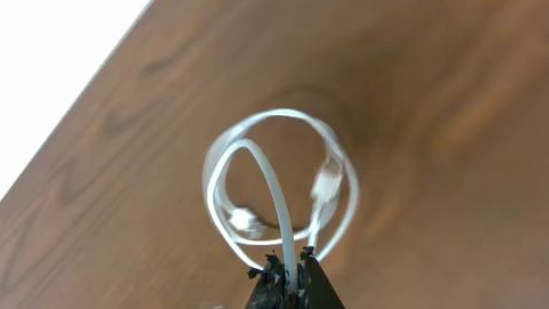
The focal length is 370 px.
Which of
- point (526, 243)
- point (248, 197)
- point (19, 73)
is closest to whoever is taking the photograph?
point (526, 243)

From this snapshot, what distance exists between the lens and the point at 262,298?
7.7cm

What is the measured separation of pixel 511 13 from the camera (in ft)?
0.762

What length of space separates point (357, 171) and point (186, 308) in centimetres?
17.5

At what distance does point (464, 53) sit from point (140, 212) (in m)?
0.297

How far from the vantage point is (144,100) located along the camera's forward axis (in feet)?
1.247

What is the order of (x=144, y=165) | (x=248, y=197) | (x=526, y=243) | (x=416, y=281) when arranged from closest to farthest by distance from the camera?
1. (x=526, y=243)
2. (x=416, y=281)
3. (x=248, y=197)
4. (x=144, y=165)

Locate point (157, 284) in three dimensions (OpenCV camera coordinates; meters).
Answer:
(-0.100, 0.111, 0.317)

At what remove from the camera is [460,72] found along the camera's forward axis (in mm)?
239

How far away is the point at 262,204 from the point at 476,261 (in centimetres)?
14.9

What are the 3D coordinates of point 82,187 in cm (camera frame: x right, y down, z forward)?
(-20.4, 3.5, 39.5)

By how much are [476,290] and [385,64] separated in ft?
0.517

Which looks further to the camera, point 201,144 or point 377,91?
point 201,144

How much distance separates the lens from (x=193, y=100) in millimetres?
347

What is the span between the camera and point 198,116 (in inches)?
13.35

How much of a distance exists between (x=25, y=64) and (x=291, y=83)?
0.284 meters

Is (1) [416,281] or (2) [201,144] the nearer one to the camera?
(1) [416,281]

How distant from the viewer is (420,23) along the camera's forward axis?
10.22 inches

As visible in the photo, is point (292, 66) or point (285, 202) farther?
point (292, 66)

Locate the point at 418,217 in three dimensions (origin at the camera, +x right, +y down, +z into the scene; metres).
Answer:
(0.091, 0.040, 0.231)

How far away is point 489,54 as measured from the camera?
0.764ft

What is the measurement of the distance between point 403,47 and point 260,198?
0.154 meters

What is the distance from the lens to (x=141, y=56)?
39.9 cm
